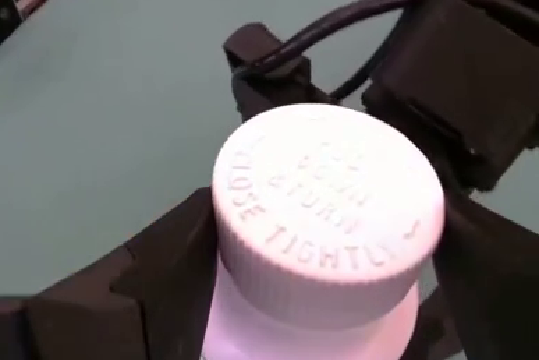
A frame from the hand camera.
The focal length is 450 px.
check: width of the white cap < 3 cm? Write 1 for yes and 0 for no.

0

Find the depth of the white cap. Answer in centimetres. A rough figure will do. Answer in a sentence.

Looking through the camera, the white cap is about 9 cm away.

